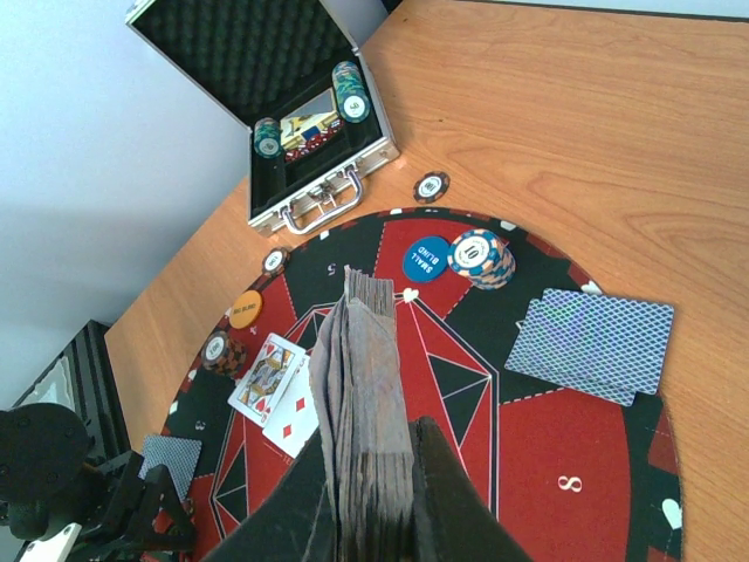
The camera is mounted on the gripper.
Q: The card @ (255, 397) — real length (centimetres)?
A: 8.4 centimetres
Q: ok so the blue button and the orange chip, which one is further away from the camera in this shot
A: the orange chip
